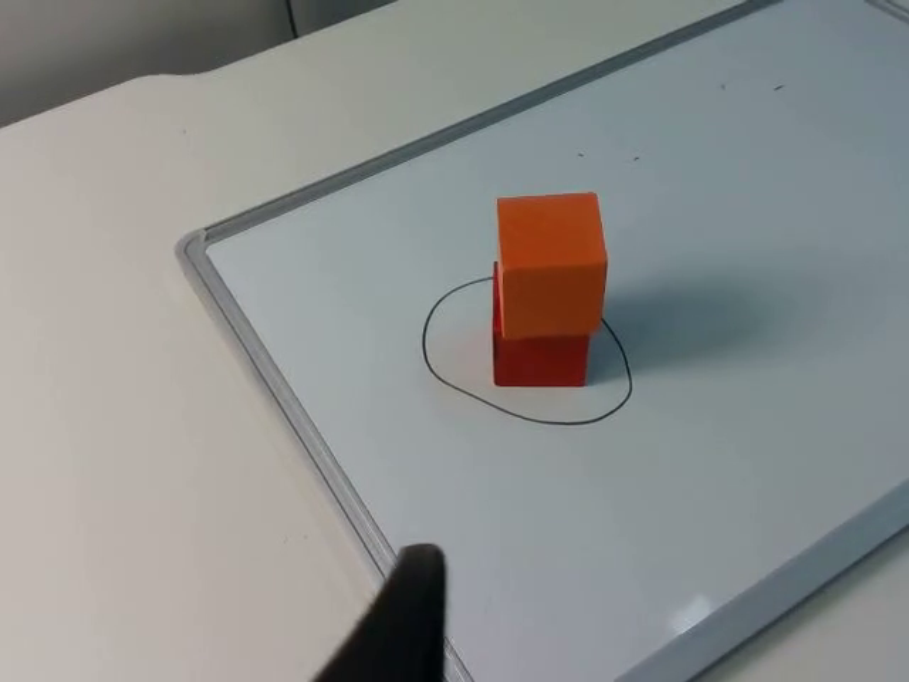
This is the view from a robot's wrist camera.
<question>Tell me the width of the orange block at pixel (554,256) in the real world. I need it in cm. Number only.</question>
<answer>4.9</answer>
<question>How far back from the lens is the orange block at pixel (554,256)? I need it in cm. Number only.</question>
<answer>40.2</answer>
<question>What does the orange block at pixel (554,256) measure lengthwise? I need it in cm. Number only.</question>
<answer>6.9</answer>
